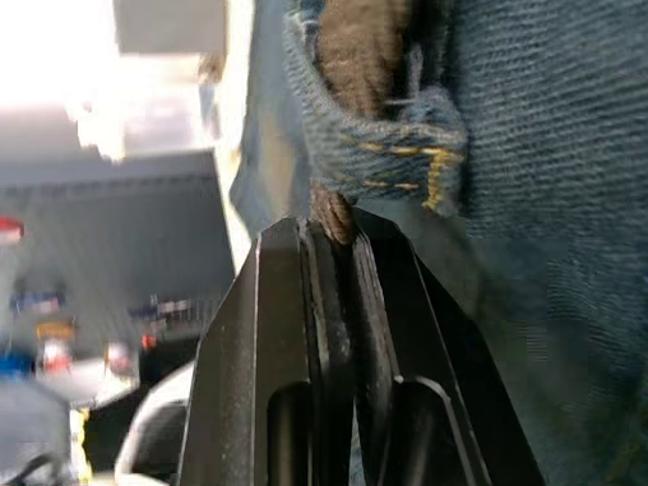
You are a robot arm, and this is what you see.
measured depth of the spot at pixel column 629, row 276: 6.8 cm
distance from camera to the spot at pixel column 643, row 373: 7.2 cm
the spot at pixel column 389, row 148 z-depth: 6.5 cm
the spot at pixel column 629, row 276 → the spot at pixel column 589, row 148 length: 1.9 cm
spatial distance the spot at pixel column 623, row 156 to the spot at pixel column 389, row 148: 2.8 cm
